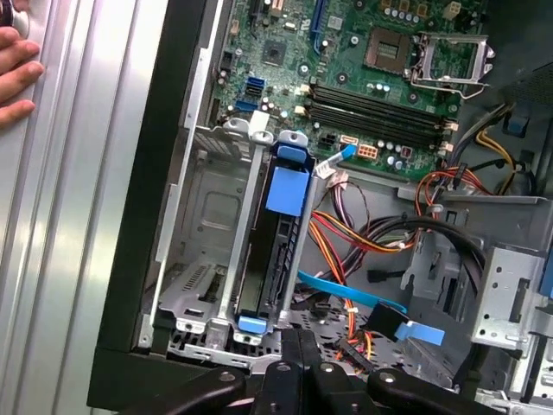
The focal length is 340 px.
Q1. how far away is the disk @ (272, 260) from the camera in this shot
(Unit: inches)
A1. 8.2

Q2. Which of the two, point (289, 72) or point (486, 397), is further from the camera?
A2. point (289, 72)

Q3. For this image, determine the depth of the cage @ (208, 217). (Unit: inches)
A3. 14.0

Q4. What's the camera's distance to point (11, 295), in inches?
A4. 13.9

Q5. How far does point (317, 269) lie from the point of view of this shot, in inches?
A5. 14.2

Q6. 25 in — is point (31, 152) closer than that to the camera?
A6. Yep.

